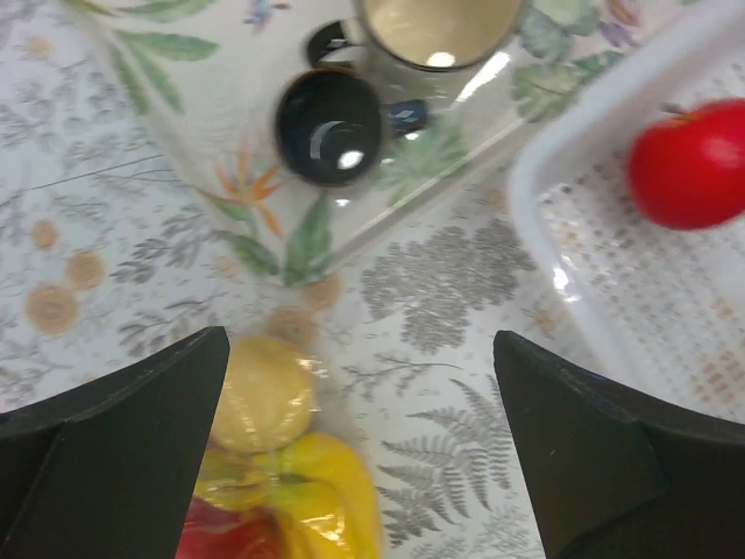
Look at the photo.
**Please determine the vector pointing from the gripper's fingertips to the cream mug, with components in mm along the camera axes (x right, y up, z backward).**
(36, 144, -93)

